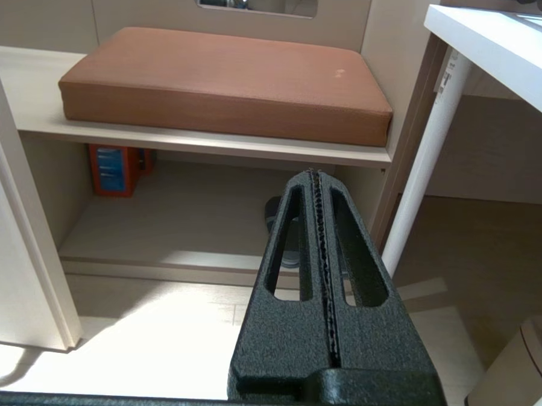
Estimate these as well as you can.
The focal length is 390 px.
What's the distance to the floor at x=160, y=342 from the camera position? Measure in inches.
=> It's about 35.4 in away.
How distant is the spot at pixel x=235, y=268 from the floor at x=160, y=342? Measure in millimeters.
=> I get 255 mm.
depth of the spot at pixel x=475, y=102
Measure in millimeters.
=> It's about 1281 mm away.
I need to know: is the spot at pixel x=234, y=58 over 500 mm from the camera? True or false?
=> true
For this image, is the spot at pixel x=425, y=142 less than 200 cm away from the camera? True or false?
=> true
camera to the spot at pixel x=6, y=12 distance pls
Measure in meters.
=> Roughly 1.094 m.
